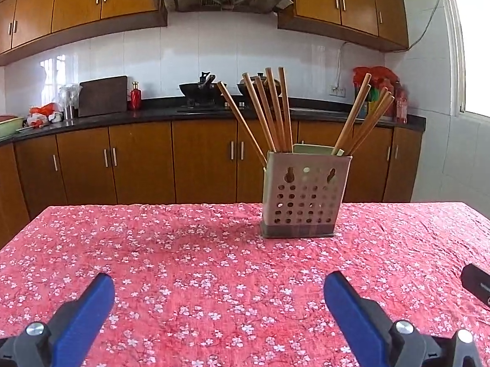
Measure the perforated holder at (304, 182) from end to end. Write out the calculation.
Actual size ≈ 15.5 cm
Edges: (303, 237), (309, 145)
Size in the image = √((309 − 303)² + (237 − 145)²) = 92 px
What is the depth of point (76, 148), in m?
1.369
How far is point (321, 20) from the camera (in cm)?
135.4
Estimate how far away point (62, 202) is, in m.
1.503
